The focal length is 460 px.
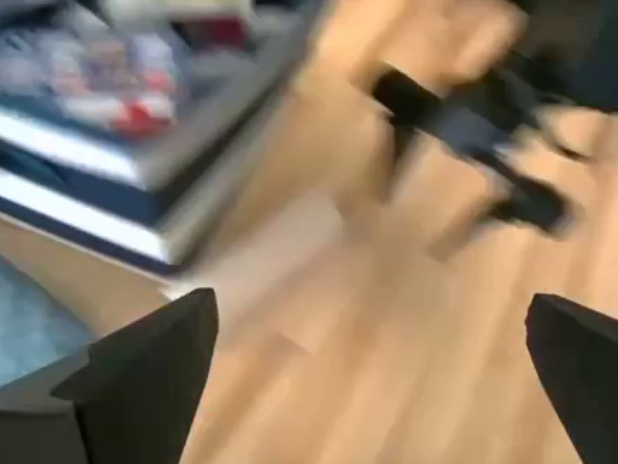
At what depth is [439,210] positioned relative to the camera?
47.9 centimetres

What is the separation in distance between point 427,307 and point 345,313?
0.081 meters

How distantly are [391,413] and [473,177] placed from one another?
27.1 centimetres

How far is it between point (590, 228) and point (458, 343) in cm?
22.2

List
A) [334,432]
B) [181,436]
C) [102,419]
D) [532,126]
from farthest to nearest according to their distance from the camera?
[334,432] > [532,126] > [181,436] > [102,419]

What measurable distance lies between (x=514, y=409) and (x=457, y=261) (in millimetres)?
145

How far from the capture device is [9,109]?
0.222m

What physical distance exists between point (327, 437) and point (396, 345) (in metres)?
0.099

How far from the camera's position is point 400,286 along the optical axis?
435 mm

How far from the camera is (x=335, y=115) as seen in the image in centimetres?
51.3

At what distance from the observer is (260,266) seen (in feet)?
1.320

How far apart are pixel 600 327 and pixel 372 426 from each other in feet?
1.084

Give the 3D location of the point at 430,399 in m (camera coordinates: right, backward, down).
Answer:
(0.106, -0.394, 0.146)

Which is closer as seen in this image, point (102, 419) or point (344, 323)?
point (102, 419)

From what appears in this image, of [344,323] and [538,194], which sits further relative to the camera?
[344,323]

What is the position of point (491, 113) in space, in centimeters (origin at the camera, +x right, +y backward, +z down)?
(11.7, -28.6, -7.5)

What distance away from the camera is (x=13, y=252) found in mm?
398

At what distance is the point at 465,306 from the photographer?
1.431 feet

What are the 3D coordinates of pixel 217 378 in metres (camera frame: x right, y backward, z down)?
(-0.075, -0.377, 0.120)

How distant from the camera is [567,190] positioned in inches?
20.35

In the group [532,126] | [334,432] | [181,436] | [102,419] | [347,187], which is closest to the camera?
[102,419]

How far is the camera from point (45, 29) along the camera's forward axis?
435mm

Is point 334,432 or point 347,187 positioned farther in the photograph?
point 347,187
